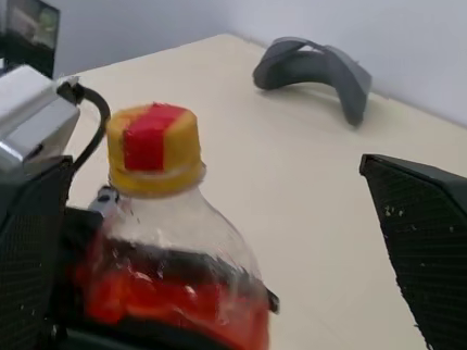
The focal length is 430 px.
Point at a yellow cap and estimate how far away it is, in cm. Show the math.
Pixel: (154, 158)
Edge pixels: (109, 152), (199, 146)
Size in the image = √((199 − 109)² + (152 − 146)²) = 90 px
Physical size ≈ 2.6 cm
Distance = focal length × physical size / size in the image = 430 × 2.6 / 90 = 12.4 cm
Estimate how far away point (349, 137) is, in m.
0.546
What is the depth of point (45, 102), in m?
0.145
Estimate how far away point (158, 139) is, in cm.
11.5
